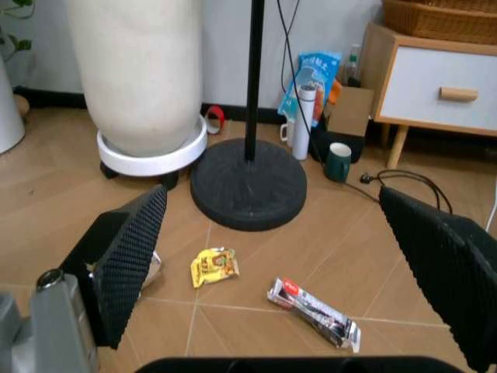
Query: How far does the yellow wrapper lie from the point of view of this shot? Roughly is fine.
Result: around 0.68 m
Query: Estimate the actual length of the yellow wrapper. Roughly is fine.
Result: around 0.12 m
